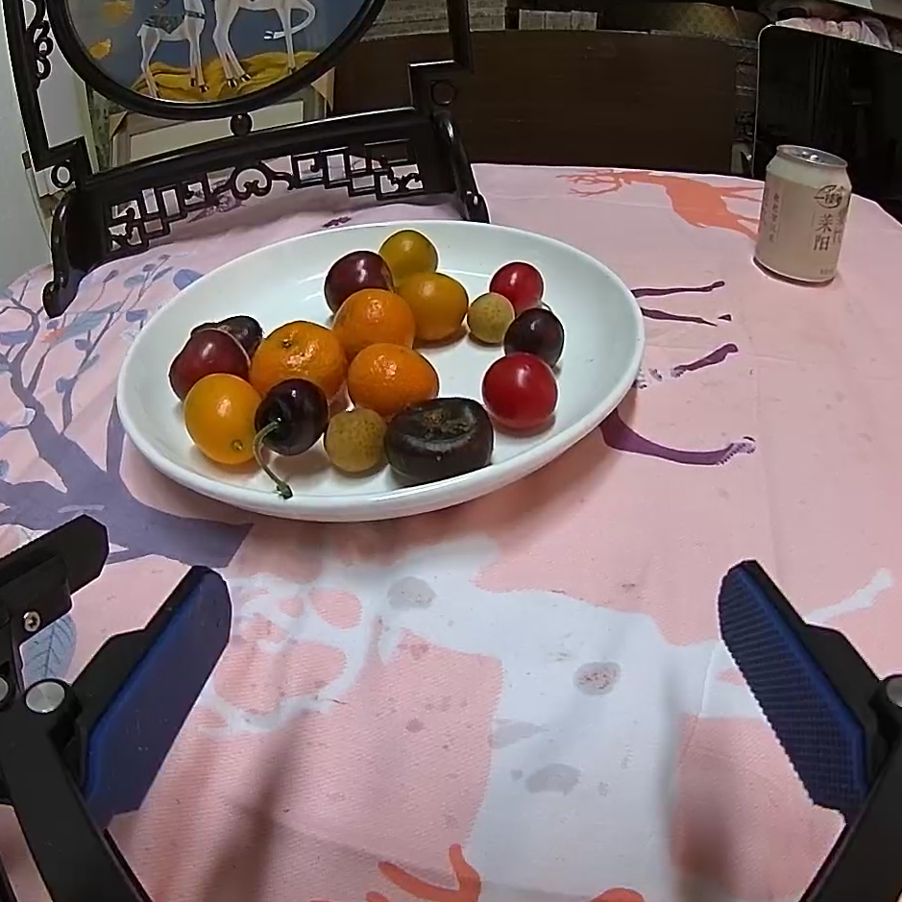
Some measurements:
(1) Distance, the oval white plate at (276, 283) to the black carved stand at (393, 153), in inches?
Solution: 8.3in
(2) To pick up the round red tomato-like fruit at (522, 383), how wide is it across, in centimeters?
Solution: 3.0cm
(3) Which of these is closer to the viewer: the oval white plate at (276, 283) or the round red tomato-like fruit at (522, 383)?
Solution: the round red tomato-like fruit
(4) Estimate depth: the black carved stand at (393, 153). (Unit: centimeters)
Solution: 49.1cm
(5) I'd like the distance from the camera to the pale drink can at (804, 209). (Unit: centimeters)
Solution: 33.9cm
